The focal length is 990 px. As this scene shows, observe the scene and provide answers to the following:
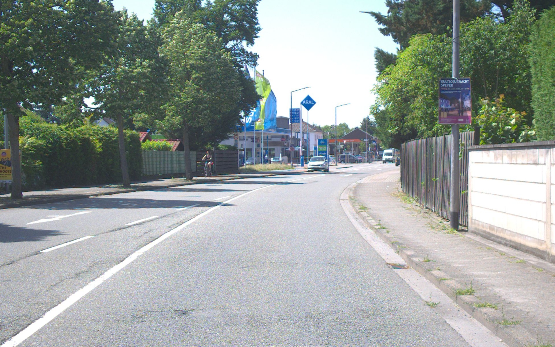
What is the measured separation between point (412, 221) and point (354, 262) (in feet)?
26.2

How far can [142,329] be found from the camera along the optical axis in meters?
8.64

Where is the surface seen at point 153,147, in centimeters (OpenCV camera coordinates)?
(-693, -129, 5640)

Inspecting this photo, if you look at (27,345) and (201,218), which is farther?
(201,218)

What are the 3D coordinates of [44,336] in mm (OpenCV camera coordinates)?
(-1918, 1373, 8208)

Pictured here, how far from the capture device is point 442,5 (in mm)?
35242

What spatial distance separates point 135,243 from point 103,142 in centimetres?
2961

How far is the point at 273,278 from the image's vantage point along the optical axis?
1249 centimetres

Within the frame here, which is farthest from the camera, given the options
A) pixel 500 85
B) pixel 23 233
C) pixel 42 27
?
pixel 42 27

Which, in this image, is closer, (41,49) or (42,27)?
(41,49)

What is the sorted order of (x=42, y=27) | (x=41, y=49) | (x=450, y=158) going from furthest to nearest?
(x=42, y=27)
(x=41, y=49)
(x=450, y=158)

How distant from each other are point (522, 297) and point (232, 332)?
3370mm

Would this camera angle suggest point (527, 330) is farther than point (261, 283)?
No

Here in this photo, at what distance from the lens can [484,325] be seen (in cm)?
912

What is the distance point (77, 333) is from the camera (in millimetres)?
8361

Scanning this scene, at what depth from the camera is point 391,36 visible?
37.0m

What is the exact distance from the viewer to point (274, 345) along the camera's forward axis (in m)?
7.99

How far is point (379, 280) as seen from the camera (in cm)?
1232

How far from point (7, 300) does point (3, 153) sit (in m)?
27.8

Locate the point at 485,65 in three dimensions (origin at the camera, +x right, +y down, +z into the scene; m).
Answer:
(4.96, -2.45, 23.45)

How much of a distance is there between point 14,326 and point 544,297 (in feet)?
17.2

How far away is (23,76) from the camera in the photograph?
99.5 feet

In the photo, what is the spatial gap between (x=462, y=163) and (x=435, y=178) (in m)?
7.69
